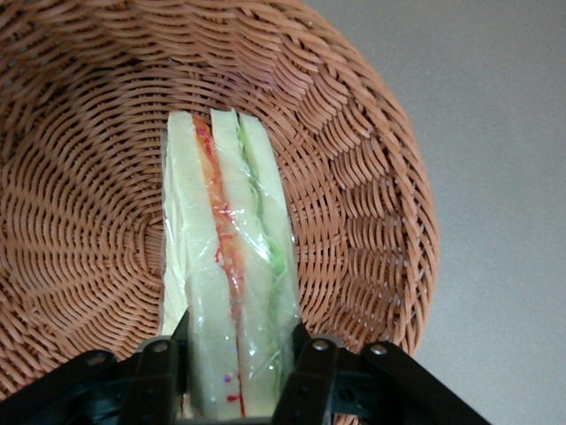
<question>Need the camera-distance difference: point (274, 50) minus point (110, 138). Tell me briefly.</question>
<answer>Estimated -3.7 cm.</answer>
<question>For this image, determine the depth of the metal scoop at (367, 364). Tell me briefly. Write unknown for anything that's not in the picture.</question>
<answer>unknown</answer>
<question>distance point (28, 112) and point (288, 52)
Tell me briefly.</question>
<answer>I'd say 15.0 cm.</answer>
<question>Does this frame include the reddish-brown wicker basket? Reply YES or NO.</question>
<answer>YES</answer>
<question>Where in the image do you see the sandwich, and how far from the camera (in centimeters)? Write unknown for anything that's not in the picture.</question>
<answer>(231, 257), 13.1 cm</answer>
